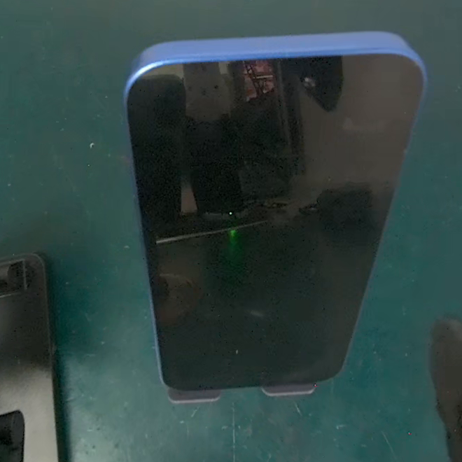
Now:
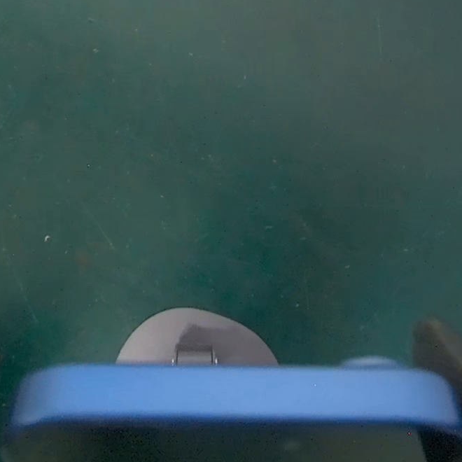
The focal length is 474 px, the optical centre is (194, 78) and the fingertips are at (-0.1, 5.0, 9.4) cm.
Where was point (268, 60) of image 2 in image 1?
out of view
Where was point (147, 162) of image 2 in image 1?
[171, 75]
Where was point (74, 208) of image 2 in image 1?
[113, 119]
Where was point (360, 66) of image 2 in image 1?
out of view
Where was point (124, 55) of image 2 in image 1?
out of view
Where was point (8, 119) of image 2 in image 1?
[49, 50]
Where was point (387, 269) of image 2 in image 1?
[385, 145]
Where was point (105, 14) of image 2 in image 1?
out of view
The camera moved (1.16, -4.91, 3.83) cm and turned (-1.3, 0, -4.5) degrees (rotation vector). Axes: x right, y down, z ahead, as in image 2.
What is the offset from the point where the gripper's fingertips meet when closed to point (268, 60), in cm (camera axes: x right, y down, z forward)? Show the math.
In image 1: out of view, so can't triangulate
Estimated depth ~ 25.9 cm
Right of the camera = (x - centre x) * depth / focal length = (268 - 194) * 25.9 / 474 = 4.0 cm
Down from the camera = (y - centre y) * depth / focal length = (60 - 78) * 25.9 / 474 = -1.0 cm
From the fingertips = (right, down, depth) - fingertips = (4.0, -1.0, 25.9) - (-0.1, 5.0, 9.4) = (4.1, -6.0, 16.5) cm
Between the fingers? no
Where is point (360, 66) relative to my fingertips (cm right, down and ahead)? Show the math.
In image 1: out of view, so can't triangulate
Estimated depth ~ 25.7 cm
Right of the camera = (x - centre x) * depth / focal length = (360 - 194) * 25.7 / 474 = 9.0 cm
Down from the camera = (y - centre y) * depth / focal length = (66 - 78) * 25.7 / 474 = -0.7 cm
From the fingertips = (right, down, depth) - fingertips = (9.0, -0.7, 25.7) - (-0.1, 5.0, 9.4) = (9.1, -5.7, 16.3) cm
Between the fingers? no
